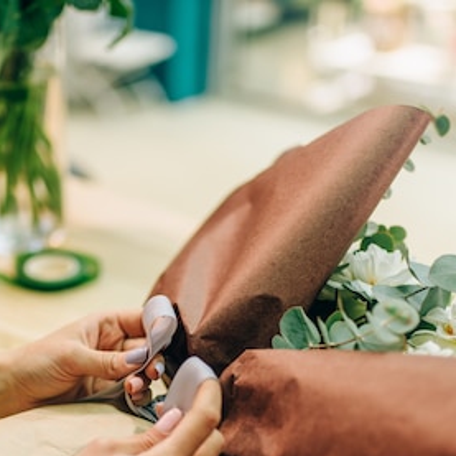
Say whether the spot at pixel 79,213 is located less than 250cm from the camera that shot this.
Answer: Yes.
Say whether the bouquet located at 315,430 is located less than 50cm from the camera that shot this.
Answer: No.
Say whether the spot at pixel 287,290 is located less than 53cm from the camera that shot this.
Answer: No.
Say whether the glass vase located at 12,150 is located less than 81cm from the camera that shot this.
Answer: No.
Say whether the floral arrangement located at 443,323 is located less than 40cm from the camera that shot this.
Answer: No.
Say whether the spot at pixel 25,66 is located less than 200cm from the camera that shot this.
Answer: Yes.
